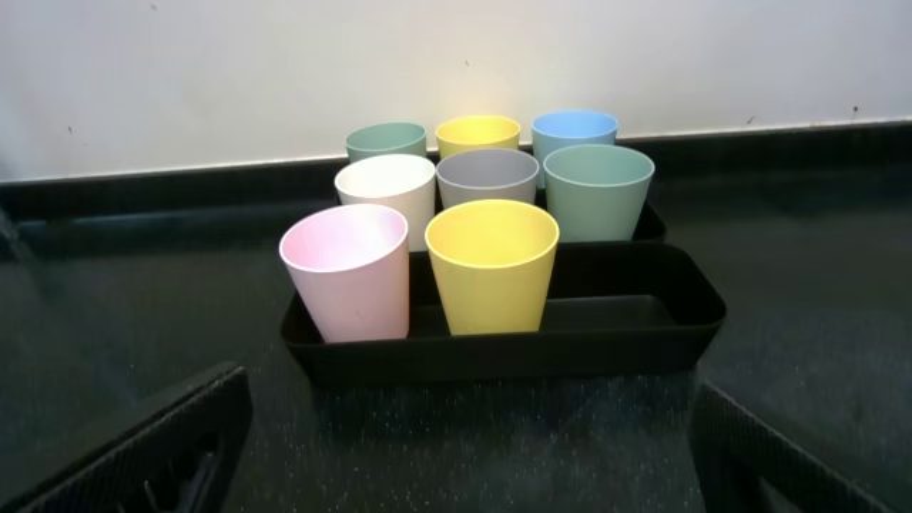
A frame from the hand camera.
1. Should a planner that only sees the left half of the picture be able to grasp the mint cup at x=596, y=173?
no
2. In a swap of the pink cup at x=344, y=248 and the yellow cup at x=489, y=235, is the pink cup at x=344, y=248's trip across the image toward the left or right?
right
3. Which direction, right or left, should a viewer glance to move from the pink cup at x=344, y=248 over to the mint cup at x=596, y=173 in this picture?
right
